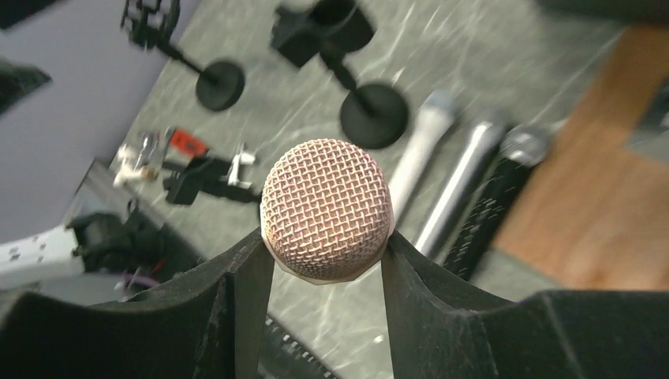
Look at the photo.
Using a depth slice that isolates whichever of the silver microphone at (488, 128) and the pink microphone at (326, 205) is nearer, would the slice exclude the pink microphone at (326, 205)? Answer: no
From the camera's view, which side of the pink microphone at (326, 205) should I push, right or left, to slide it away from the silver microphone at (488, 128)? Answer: right
